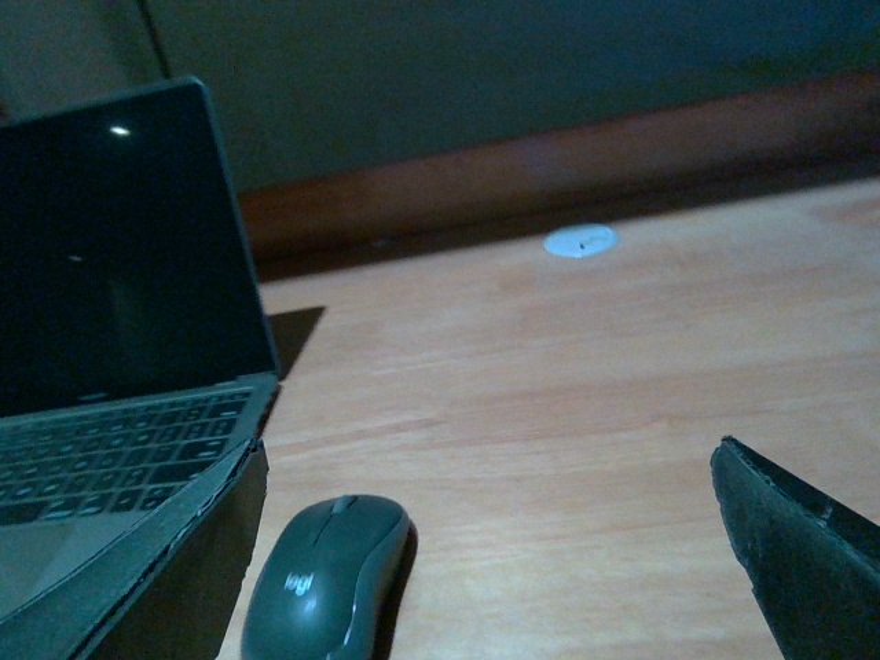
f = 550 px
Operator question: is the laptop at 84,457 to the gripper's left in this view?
yes

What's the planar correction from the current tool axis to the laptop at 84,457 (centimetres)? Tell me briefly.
Move 23.5 centimetres to the left and 17.0 centimetres down.

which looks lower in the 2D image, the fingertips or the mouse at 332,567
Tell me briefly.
The mouse at 332,567 is lower in the 2D image.

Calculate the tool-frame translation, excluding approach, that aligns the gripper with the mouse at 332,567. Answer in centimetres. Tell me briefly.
Shift 5.0 centimetres to the left and 11.3 centimetres down.

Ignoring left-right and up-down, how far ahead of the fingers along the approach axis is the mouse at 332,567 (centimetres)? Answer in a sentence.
The forward distance from the fingertips along the approach axis to the mouse at 332,567 is 6.2 centimetres.

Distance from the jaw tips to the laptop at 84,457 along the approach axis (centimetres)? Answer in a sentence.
The laptop at 84,457 lies ahead of the gripper tips, along the gripper axis, by 18.4 centimetres.

